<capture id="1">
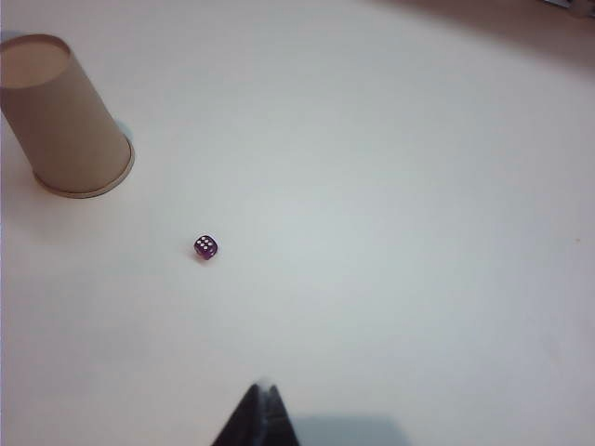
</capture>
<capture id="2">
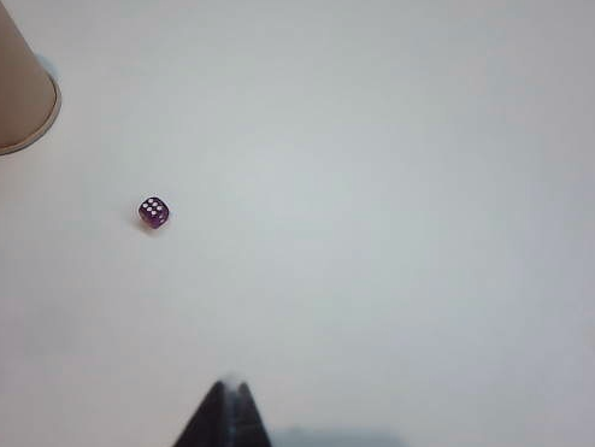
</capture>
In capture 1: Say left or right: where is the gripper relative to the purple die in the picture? right
